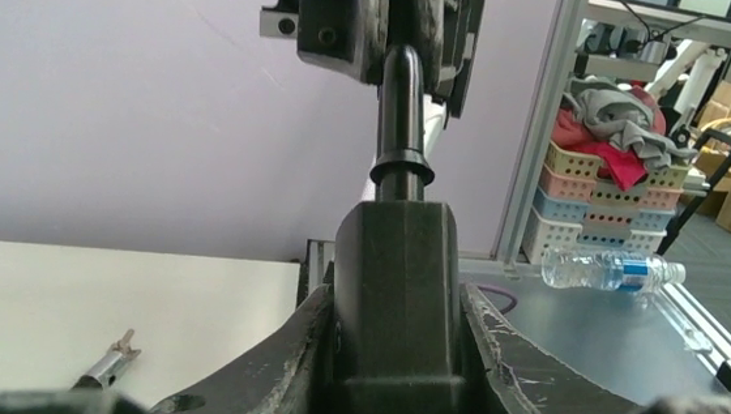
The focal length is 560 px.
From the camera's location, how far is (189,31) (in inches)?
27.85

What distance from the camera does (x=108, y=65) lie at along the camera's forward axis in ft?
2.36

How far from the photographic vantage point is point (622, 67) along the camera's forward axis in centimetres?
86.3

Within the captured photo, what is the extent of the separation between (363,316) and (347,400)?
1.5 cm

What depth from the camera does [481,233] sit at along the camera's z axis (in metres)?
0.85

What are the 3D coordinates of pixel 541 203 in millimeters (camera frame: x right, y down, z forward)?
(258, -6, 804)

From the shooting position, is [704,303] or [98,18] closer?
[98,18]

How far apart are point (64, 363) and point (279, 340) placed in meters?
0.56

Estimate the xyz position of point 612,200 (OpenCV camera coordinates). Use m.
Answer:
(0.358, -0.010, 0.785)

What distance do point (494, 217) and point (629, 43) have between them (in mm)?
354

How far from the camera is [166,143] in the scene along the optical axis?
0.76m

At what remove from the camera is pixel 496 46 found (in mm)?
727

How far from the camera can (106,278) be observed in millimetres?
702

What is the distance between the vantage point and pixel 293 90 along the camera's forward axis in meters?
0.75

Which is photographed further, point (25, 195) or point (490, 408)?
point (25, 195)

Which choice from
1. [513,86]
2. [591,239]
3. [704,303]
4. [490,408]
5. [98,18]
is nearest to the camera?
[490,408]

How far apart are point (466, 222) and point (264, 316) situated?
33.5 cm

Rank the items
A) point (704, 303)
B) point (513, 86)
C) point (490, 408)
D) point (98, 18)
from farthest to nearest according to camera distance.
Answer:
point (704, 303)
point (513, 86)
point (98, 18)
point (490, 408)

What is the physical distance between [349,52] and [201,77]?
0.60 meters

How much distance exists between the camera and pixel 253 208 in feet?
2.67

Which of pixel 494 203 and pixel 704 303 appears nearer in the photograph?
pixel 494 203

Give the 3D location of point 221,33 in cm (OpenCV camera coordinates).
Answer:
(-17.5, -21.2, 71.0)
